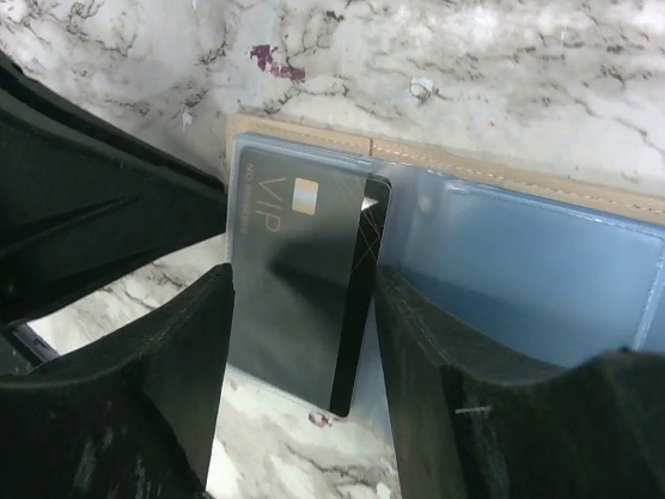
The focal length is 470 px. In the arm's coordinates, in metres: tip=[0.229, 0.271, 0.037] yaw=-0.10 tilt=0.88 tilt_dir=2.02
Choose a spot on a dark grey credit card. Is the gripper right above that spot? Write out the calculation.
Dark grey credit card: at (294, 272)
Spot straight below the gripper: (314, 272)
Gap right in the picture ≈ -0.008 m
Gap up in the picture ≈ -0.001 m
Picture right, in the arm's axes = (cos(yaw), sin(yaw)) = (cos(-0.10), sin(-0.10)) = (0.995, -0.100)
Picture up, in the arm's axes = (-sin(yaw), cos(yaw)) = (0.100, 0.995)
Move = gap right × picture right + gap up × picture up = -0.008 × (0.995, -0.100) + (-0.001) × (0.100, 0.995) = (-0.008, 0.000) m
New position = tip + move = (0.229, 0.271) + (-0.008, 0.000) = (0.221, 0.271) m
Length of the move = √((-0.008)² + 0.000²) = 0.008 m
Lined up (within 0.02 m)? 0.008 < 0.02, so yes
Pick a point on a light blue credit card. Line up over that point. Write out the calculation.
Light blue credit card: at (532, 267)
Spot straight below the gripper: (314, 272)
Gap right in the picture ≈ 0.065 m
Gap up in the picture ≈ 0.007 m
Picture right, in the arm's axes = (cos(yaw), sin(yaw)) = (cos(-0.10), sin(-0.10)) = (0.995, -0.100)
Picture up, in the arm's axes = (-sin(yaw), cos(yaw)) = (0.100, 0.995)
Move = gap right × picture right + gap up × picture up = 0.065 × (0.995, -0.100) + 0.007 × (0.100, 0.995) = (0.065, 0.000) m
New position = tip + move = (0.229, 0.271) + (0.065, 0.000) = (0.294, 0.271) m
Length of the move = √(0.065² + 0.000²) = 0.065 m
Lined up already (within 0.02 m)? 0.065 ≥ 0.02, so no
